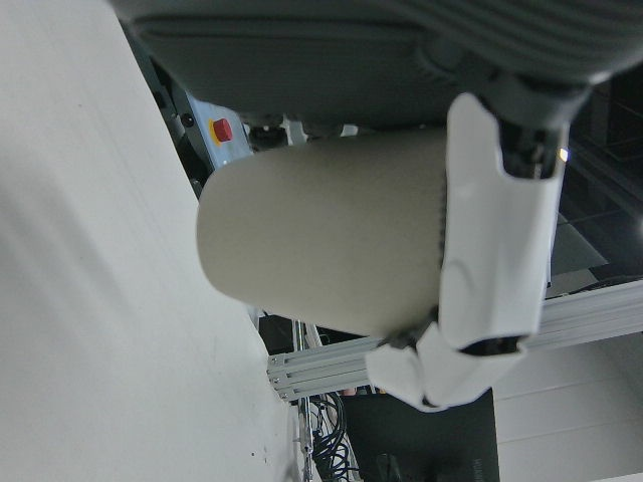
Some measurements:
<question>How far away does the point at 50,285 sit from the point where this was shot? Roughly is fine. Spell it out.</question>
<answer>Two hundred seventy-eight millimetres.</answer>
<question>What depth does the camera see the point at 91,397 at? Roughly is fine. Spell it out.</question>
<answer>Two hundred ninety millimetres.</answer>
<question>What's the camera's distance to the point at 548,181? Roughly is fine. Spell it out.</question>
<answer>Seventy-five millimetres.</answer>
<question>How far off is the point at 387,220 from whoever took this picture? Roughly is fine. Spell it out.</question>
<answer>One hundred five millimetres.</answer>
<question>What is the distance between the camera and the point at 348,187? Roughly is fine. Spell it out.</question>
<answer>One hundred twelve millimetres.</answer>
<question>how far is it the point at 91,397 to the point at 548,181
Roughly is fine. Spell it out.</question>
<answer>Three hundred two millimetres.</answer>
